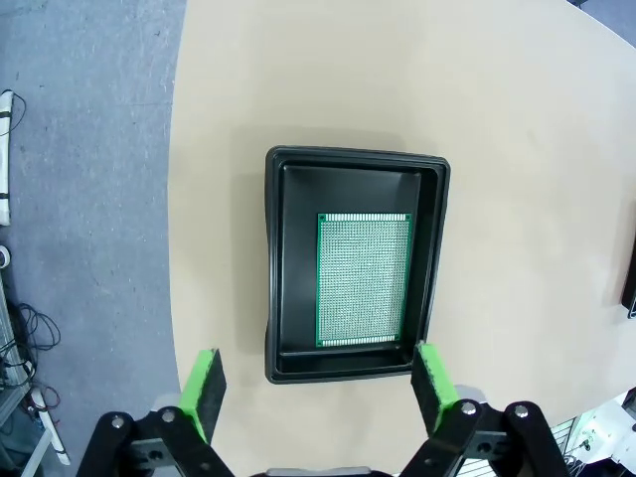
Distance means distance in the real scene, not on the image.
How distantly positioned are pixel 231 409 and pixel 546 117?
431mm

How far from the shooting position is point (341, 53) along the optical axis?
0.26m

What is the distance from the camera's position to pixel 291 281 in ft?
0.95

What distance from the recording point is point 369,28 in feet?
0.83

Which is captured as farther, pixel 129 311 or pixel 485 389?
pixel 129 311

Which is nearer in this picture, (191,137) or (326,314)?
(191,137)

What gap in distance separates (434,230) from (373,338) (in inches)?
4.54

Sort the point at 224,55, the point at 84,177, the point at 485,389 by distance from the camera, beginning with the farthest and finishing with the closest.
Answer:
the point at 84,177 > the point at 485,389 > the point at 224,55

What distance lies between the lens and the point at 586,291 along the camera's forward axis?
1.218 ft

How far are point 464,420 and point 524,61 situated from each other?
34.1cm

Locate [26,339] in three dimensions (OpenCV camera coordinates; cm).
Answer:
(-122.2, 40.1, 110.0)

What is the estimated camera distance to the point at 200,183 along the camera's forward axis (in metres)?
0.26

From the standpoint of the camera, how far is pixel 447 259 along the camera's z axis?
12.43 inches

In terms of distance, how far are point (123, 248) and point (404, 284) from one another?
108.9 centimetres

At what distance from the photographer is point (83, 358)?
1.17 meters

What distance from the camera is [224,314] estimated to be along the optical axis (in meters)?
0.29

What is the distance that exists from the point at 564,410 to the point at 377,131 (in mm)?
522

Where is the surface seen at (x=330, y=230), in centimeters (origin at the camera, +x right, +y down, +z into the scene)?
(0.9, -1.1, 28.4)

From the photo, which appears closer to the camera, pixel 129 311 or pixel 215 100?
pixel 215 100

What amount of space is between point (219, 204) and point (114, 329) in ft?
3.88

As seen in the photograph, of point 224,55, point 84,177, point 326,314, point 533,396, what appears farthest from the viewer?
point 84,177

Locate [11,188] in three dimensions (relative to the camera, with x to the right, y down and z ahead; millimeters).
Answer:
(-1136, -204, 961)

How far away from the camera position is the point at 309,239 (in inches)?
11.16
